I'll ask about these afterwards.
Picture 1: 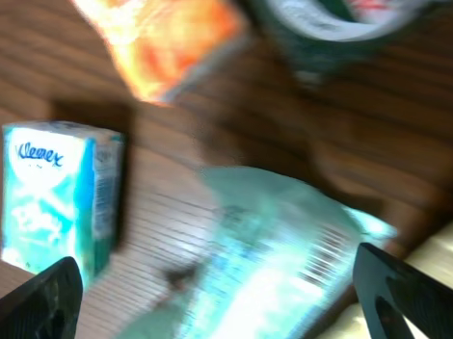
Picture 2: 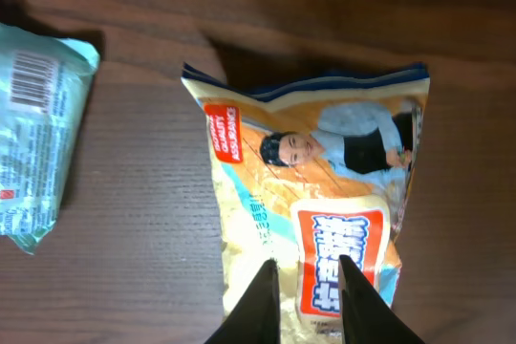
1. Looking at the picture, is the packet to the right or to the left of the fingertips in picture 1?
left
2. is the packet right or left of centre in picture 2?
left
